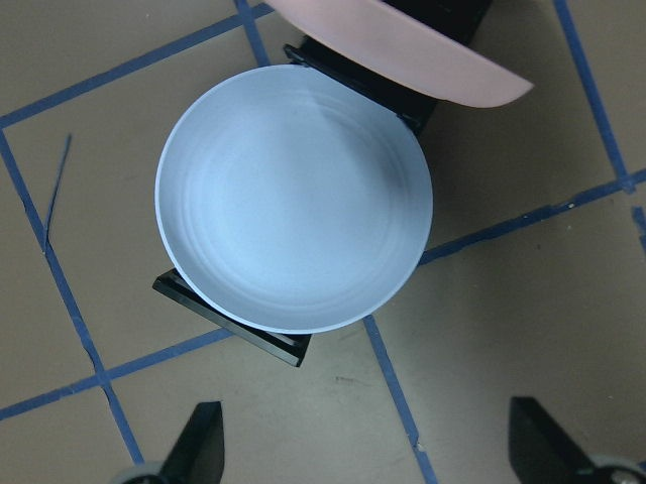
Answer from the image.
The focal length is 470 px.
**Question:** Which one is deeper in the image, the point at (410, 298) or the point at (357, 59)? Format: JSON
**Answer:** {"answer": "point at (410, 298)"}

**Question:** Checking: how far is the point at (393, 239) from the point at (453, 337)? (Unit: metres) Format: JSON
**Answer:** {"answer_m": 0.111}

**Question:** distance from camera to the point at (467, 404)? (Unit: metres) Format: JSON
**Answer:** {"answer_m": 0.409}

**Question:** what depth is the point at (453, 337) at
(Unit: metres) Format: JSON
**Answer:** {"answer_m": 0.405}

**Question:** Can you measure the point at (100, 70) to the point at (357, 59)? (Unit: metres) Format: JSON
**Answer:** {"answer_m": 0.260}

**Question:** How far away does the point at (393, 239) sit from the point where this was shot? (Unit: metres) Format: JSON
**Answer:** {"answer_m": 0.361}

